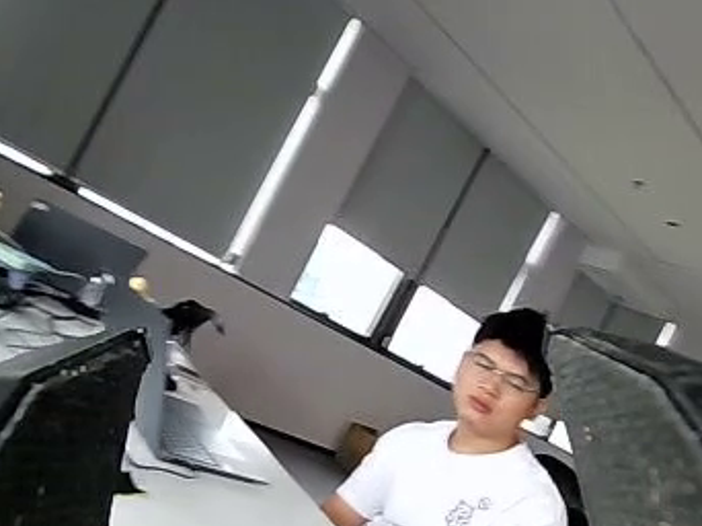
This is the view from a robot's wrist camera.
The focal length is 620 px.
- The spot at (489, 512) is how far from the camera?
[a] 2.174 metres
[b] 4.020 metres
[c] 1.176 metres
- c
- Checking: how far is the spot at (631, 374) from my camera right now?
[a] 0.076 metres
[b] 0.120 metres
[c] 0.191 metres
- a
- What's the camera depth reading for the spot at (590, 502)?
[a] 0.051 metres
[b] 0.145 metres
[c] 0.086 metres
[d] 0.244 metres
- c
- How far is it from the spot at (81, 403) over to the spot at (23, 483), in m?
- 0.015 metres
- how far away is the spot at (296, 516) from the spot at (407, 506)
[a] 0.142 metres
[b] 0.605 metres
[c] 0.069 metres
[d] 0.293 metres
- d
